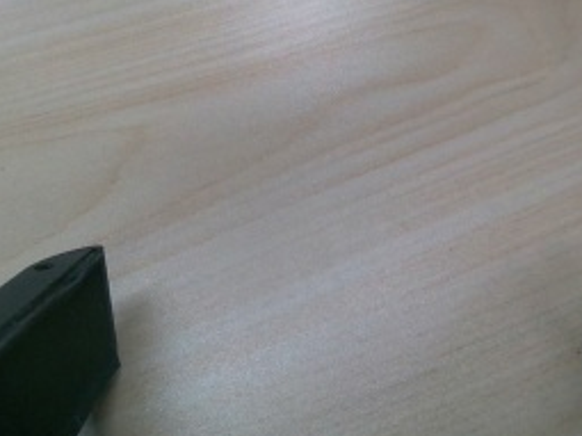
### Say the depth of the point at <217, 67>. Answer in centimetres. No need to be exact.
15 centimeters

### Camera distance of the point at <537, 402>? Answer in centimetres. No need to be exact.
10 centimeters

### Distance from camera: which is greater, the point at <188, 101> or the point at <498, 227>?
The point at <188, 101>

